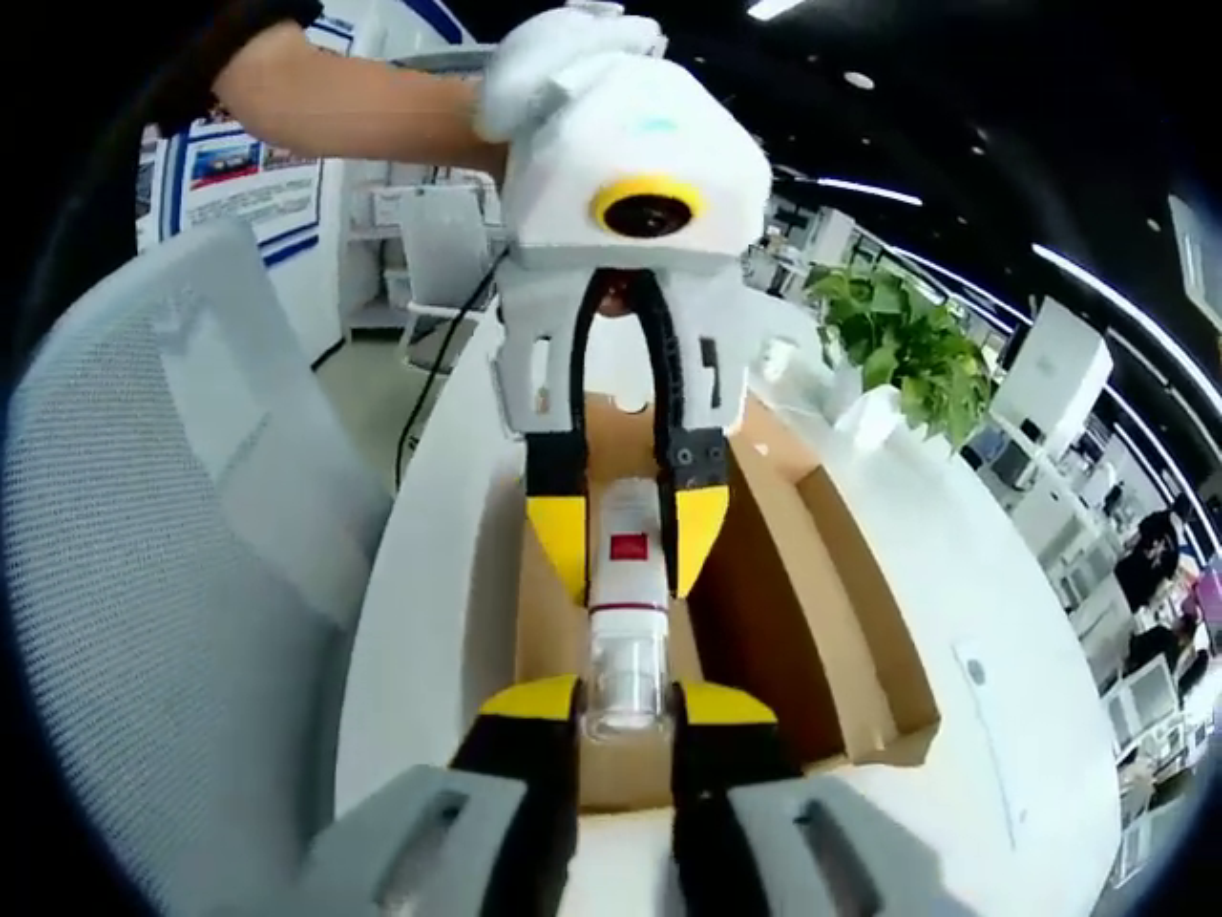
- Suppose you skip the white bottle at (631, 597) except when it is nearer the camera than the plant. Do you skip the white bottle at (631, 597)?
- No
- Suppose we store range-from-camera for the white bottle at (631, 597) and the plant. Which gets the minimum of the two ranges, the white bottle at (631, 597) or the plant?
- The white bottle
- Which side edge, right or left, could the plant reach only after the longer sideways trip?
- Left
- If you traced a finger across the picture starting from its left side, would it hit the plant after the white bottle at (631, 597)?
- Yes
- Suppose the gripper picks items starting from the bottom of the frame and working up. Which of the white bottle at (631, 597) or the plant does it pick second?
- The plant
